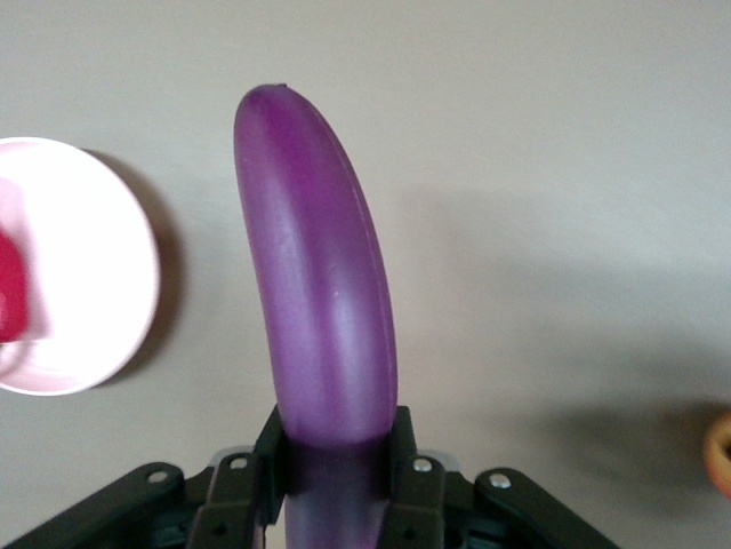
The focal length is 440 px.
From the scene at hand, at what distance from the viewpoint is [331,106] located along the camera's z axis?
1.088 feet

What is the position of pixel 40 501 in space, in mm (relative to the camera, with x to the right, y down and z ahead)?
(-287, 194, 384)

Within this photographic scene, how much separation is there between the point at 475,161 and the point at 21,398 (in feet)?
1.392

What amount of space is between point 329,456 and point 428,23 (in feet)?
1.023

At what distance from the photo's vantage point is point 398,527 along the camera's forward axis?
0.086m

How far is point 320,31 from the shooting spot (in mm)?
327

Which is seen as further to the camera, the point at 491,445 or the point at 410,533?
the point at 491,445

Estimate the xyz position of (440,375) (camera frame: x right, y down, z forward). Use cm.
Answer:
(5.5, 7.5, 34.4)

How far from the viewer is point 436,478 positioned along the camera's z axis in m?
0.112

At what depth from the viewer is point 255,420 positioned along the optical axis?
14.16 inches

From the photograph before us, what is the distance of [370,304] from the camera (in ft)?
0.404

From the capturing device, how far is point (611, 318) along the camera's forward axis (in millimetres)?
329

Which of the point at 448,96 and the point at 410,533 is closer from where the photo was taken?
the point at 410,533

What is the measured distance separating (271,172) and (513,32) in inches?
11.03

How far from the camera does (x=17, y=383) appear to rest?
0.347m

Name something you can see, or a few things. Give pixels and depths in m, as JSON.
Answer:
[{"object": "pink plate", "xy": [80, 276], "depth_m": 0.355}, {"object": "eggplant", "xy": [321, 297], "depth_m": 0.117}]

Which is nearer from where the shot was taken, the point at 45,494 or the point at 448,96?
the point at 448,96

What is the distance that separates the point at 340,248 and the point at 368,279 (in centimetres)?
1.2
